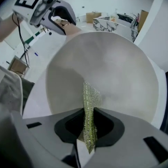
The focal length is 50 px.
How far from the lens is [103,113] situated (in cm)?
7.3

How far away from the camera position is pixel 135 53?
4.53 inches

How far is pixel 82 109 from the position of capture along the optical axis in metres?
0.10

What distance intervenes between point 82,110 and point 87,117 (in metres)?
0.02

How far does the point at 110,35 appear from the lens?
0.392 feet

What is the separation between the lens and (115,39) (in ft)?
0.42

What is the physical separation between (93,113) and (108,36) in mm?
227

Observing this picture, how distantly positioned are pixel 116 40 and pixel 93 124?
24.9 centimetres

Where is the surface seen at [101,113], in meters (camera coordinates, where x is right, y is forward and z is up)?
(0.027, 0.075, -0.048)

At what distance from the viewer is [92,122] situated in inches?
3.28

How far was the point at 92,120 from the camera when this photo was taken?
0.08m

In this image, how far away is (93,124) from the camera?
0.08 m

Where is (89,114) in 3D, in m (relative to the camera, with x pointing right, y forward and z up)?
(0.009, 0.087, -0.056)

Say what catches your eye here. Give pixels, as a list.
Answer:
- thin yellow-green scrubber [90, 96]
